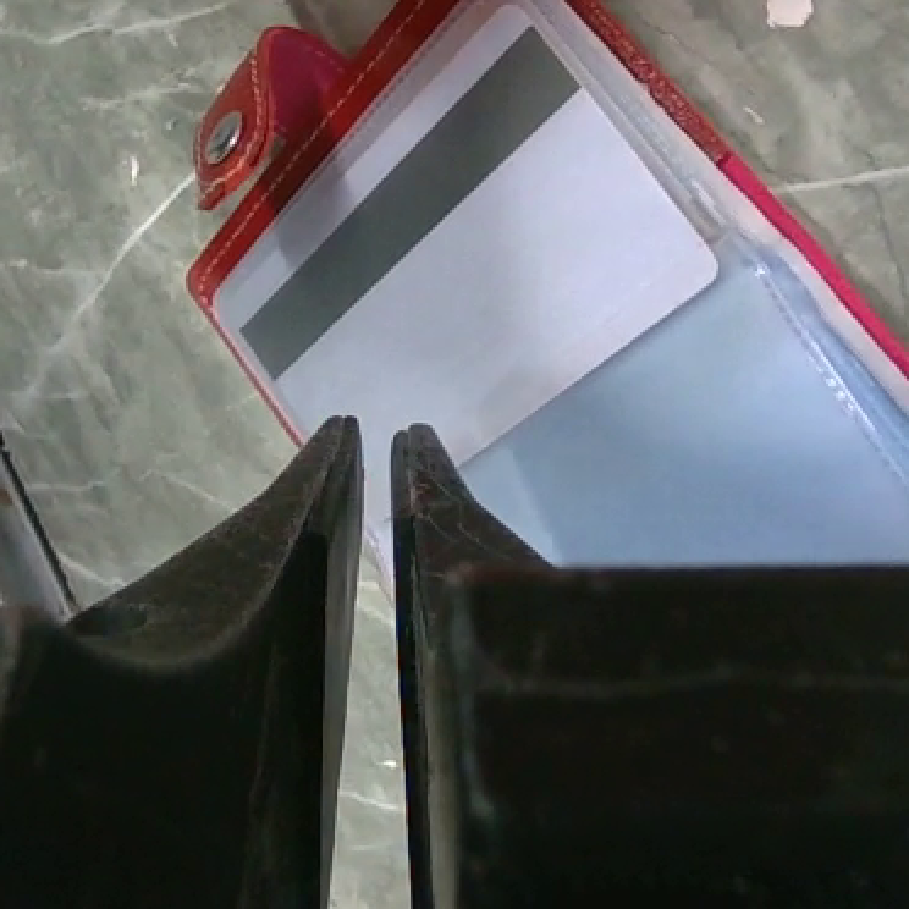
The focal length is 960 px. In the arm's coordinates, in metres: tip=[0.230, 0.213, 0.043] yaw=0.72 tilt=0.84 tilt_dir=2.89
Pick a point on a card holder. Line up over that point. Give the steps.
Card holder: at (697, 401)
Where the gripper would land: (496, 377)
Gap right in the image: about 0.037 m
Gap up in the image: about 0.002 m
Image right, in the arm's axes = (cos(yaw), sin(yaw)) = (cos(0.72), sin(0.72)) = (0.752, 0.659)
Image up, in the arm's axes = (-sin(yaw), cos(yaw)) = (-0.659, 0.752)
Move = gap right * image right + gap up * image up = 0.037 * (0.752, 0.659) + 0.002 * (-0.659, 0.752) = (0.027, 0.026) m
New position = tip + move = (0.230, 0.213) + (0.027, 0.026) = (0.257, 0.239) m
Distance to move = sqrt(0.027^2 + 0.026^2) = 0.037 m
Lined up before moving (within 0.02 m)? 0.037 >= 0.02, so no
